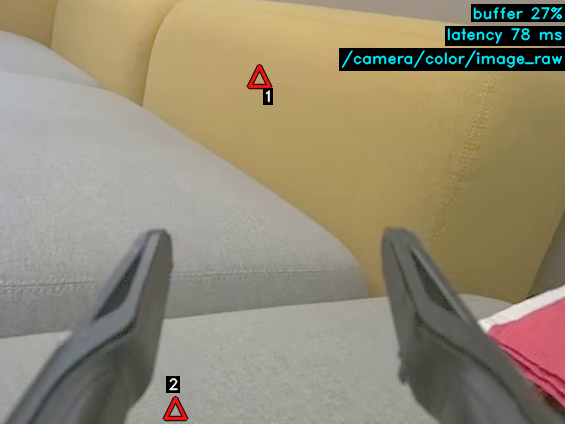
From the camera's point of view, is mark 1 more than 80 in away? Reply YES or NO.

NO

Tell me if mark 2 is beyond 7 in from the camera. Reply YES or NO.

YES

